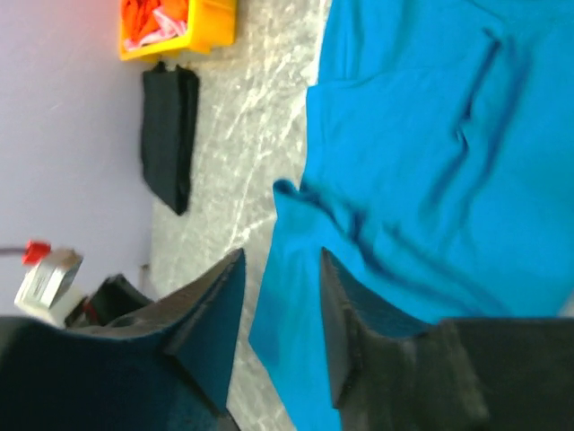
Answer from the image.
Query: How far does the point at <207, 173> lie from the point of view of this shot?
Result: approximately 51.6 centimeters
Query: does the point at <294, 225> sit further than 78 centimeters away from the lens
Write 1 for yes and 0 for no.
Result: 0
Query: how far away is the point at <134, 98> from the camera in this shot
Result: approximately 70.7 centimeters
